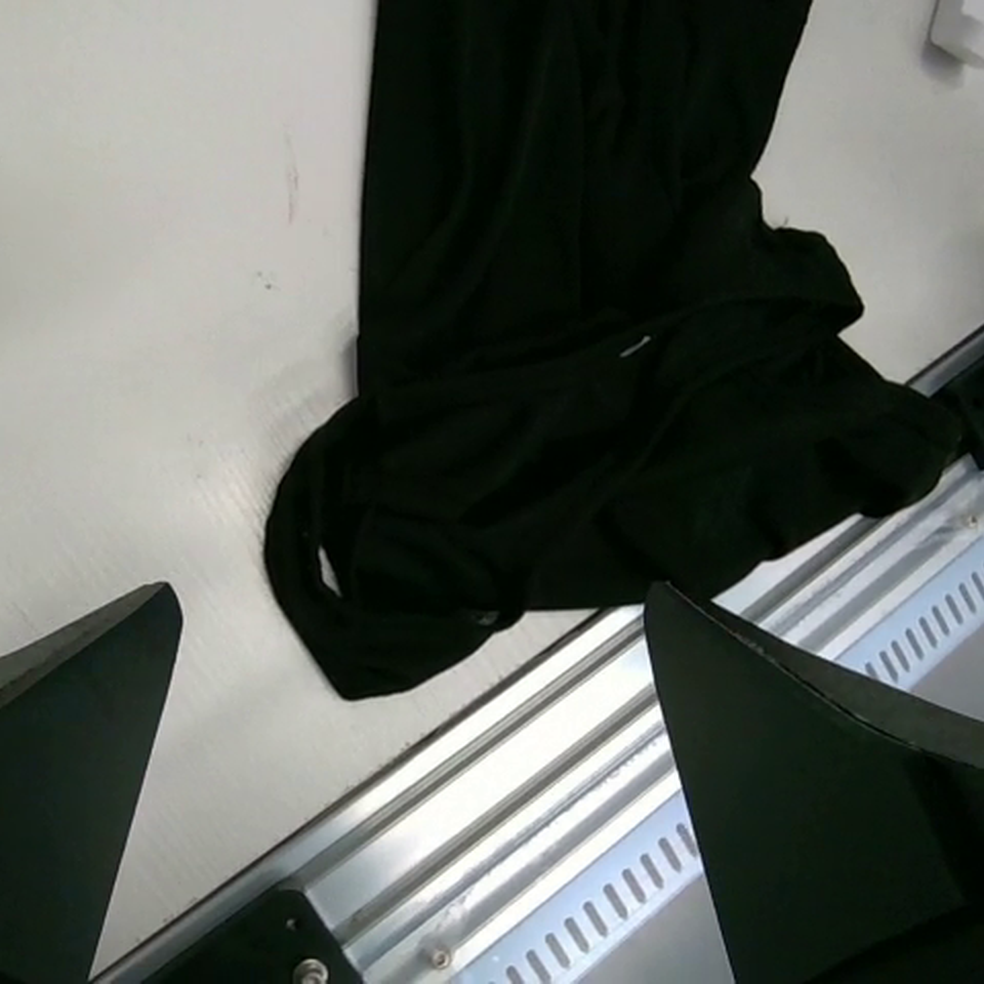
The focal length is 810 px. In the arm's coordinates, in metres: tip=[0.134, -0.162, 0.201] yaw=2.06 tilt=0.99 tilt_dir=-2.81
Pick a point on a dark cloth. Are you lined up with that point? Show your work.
Dark cloth: pixel (611, 400)
Where the gripper would land if it went straight down: (311, 586)
Offset right in the image ≈ 0.122 m
Offset up in the image ≈ 0.078 m
Image right, in the arm's axes = (cos(yaw), sin(yaw)) = (cos(2.06), sin(2.06)) = (-0.470, 0.883)
Image up, in the arm's axes = (-sin(yaw), cos(yaw)) = (-0.883, -0.470)
Move = offset right × image right + offset up × image up = 0.122 × (-0.470, 0.883) + 0.078 × (-0.883, -0.470) = (-0.126, 0.071) m
New position = tip + move = (0.134, -0.162) + (-0.126, 0.071) = (0.008, -0.091) m
Length of the move = √((-0.126)² + 0.071²) = 0.145 m
Lined up (within 0.02 m)? 0.145 ≥ 0.02, so no
